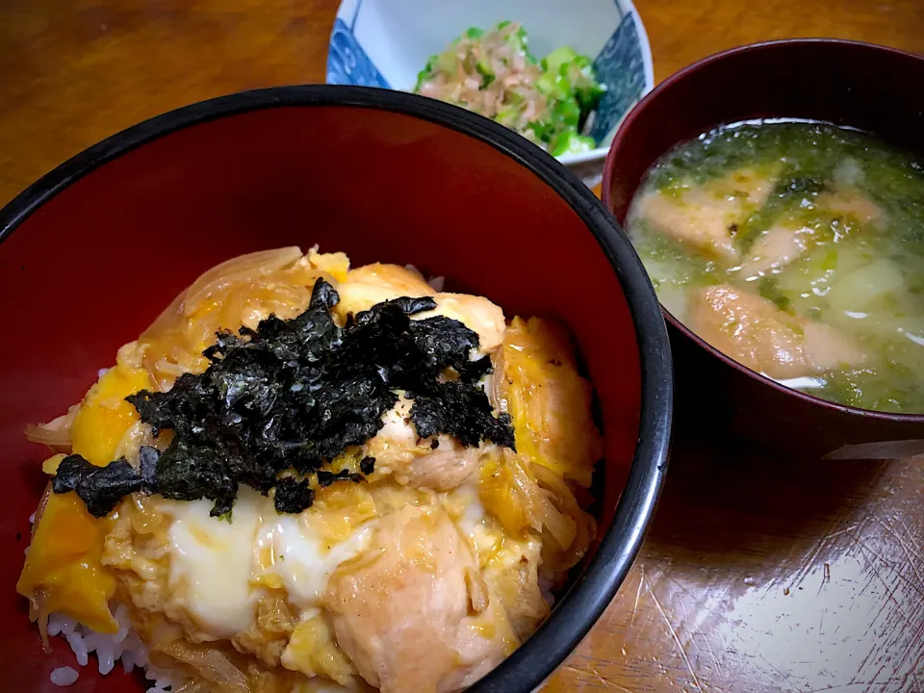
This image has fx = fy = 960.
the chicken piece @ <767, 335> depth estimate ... 10.3 inches
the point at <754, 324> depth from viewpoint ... 10.4 inches
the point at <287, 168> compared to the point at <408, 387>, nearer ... the point at <408, 387>
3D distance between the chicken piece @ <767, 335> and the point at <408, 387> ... 4.1 inches
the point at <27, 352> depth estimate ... 9.4 inches
